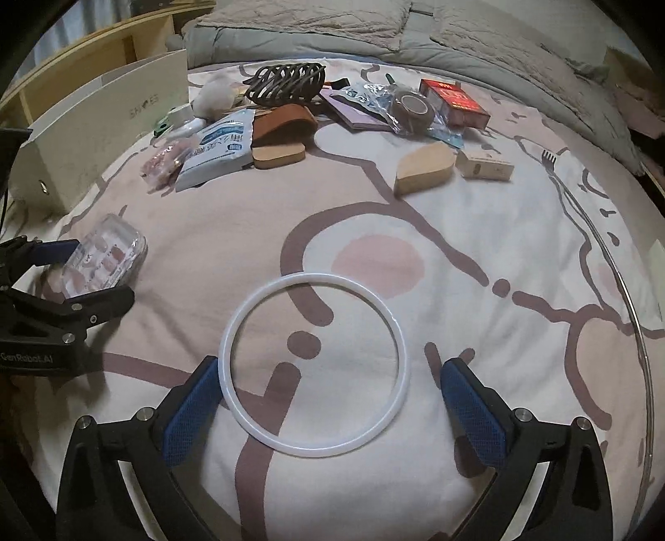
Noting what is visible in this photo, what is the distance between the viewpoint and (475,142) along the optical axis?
22.5 centimetres

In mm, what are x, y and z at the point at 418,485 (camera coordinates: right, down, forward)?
(32, 77, 73)

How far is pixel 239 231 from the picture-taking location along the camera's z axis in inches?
5.40

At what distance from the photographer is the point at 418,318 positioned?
115 mm

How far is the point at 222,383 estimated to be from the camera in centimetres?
9.2

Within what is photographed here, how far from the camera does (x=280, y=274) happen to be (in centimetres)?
12.4

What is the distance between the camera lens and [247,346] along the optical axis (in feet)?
0.341

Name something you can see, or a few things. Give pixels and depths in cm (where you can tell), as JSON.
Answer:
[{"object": "nail box", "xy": [112, 246]}, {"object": "red box", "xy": [452, 99], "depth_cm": 20.8}, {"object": "thin white ring", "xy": [315, 277]}, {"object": "grey quilt", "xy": [415, 37]}]

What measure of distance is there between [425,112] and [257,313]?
0.236 m

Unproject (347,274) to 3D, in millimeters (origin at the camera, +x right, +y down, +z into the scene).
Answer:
(6, -6, 126)

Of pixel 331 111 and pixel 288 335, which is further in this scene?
pixel 331 111

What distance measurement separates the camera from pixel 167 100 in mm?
260

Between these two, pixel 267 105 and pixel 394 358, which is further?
pixel 267 105

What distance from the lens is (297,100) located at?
7.84 inches

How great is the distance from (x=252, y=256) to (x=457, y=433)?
0.128 m

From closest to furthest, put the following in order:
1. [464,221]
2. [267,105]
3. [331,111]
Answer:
[464,221] → [267,105] → [331,111]

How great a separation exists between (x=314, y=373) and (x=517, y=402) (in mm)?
99

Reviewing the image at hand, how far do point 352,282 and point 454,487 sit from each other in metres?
0.105
